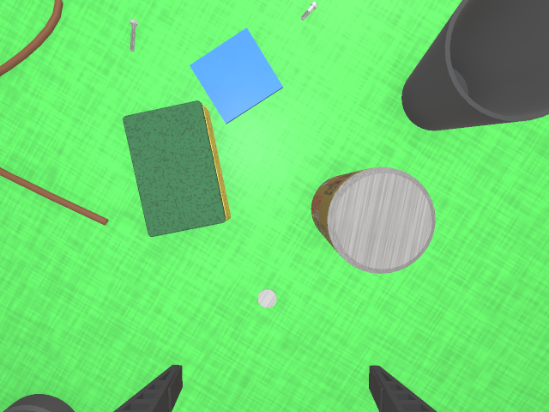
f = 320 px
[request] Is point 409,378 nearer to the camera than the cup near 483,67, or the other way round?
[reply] The cup near 483,67
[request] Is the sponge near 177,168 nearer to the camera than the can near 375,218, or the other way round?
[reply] The can
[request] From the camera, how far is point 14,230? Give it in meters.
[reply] 0.323m
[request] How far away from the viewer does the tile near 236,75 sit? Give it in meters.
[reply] 0.305m
